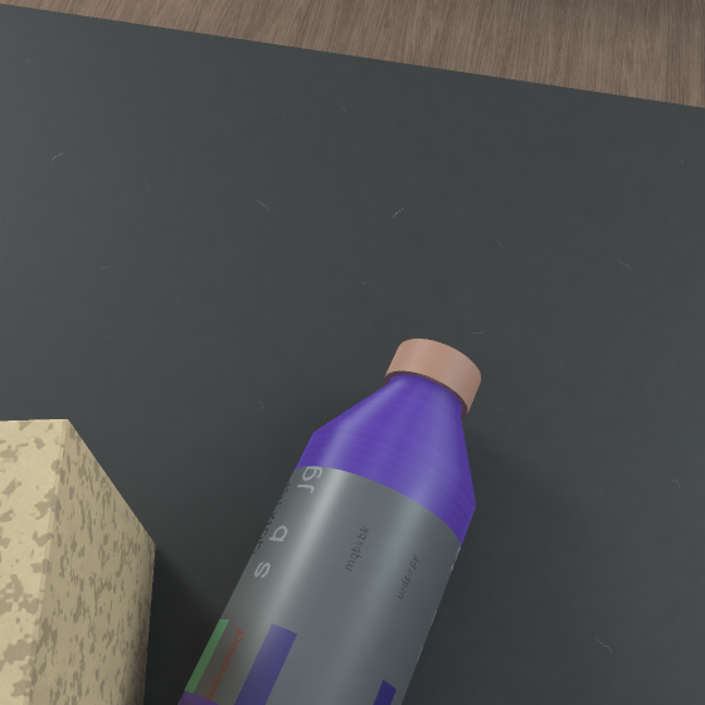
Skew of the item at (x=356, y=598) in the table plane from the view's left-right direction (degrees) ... 66°
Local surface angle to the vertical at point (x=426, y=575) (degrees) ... 38°
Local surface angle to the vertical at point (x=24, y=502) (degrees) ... 90°
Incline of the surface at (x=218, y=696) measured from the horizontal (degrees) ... 33°
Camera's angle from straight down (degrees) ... 29°
